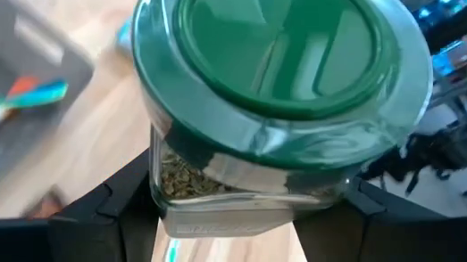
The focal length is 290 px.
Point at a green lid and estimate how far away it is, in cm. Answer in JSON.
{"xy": [286, 46], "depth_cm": 5.9}
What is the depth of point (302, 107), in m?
0.053
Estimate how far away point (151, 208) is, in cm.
8.2
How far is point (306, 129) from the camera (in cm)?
5.2
